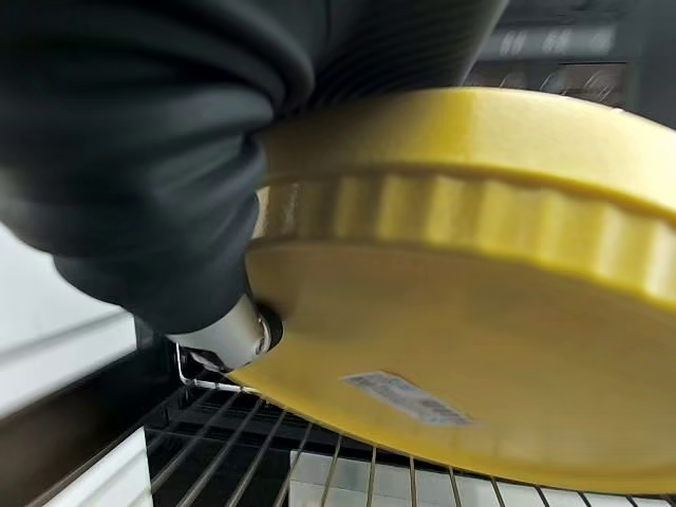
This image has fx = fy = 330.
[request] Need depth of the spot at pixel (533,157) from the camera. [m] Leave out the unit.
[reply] 0.061
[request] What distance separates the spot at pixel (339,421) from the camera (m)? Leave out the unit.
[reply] 0.219
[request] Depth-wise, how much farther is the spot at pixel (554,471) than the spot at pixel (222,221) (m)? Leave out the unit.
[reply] 0.134
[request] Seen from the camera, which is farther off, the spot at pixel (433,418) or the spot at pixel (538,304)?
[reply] spot at pixel (433,418)
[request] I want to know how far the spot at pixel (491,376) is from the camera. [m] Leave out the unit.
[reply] 0.137
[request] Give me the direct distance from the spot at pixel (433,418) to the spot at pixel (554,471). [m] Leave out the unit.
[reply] 0.081
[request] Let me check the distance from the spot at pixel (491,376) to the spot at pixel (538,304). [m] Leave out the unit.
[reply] 0.058
